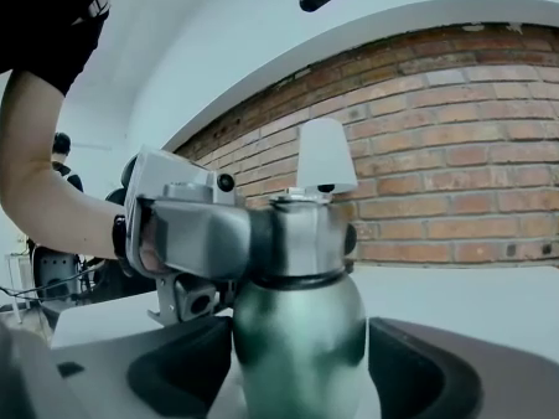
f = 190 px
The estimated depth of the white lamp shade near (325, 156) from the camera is 415 mm.
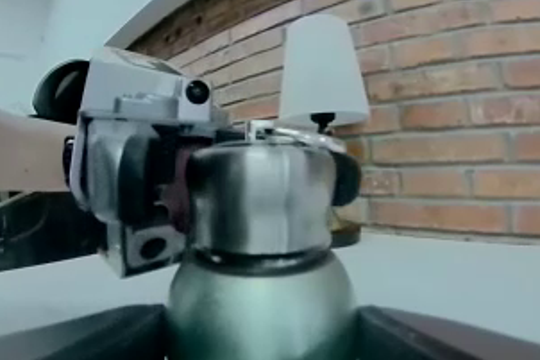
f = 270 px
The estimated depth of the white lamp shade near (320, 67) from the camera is 402 mm.
